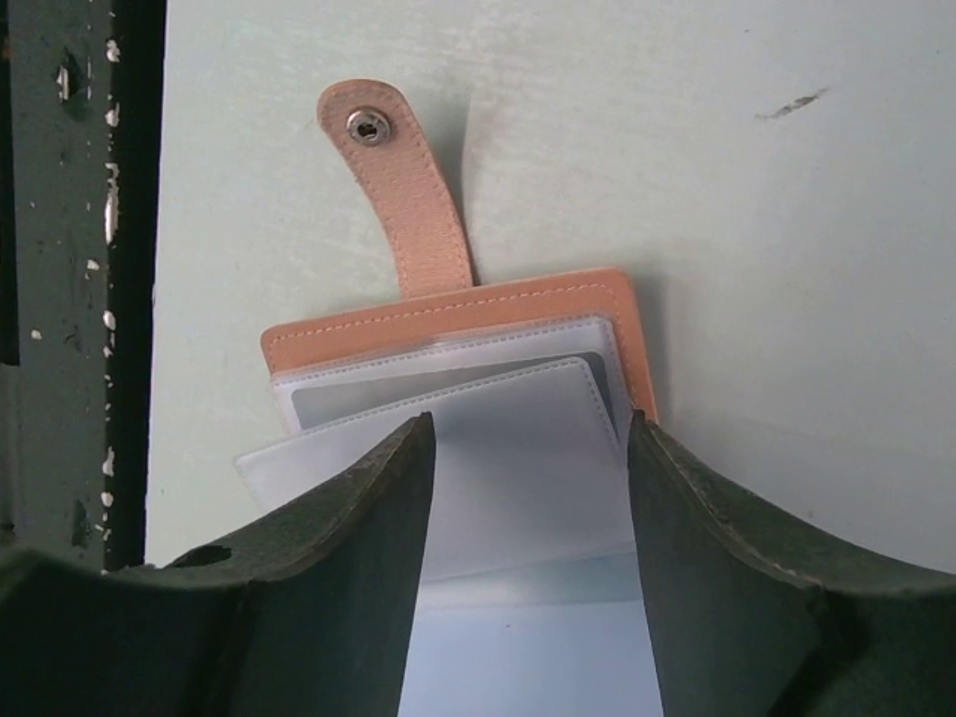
How far should you strafe to line up with the grey credit card at pixel [326, 404]? Round it. Spell it out.
Answer: Left five centimetres
How deep is the grey credit card at pixel [326, 404] relative to the fingertips, in the gripper's pointing direction? Round it. Spell it out.
Answer: One centimetre
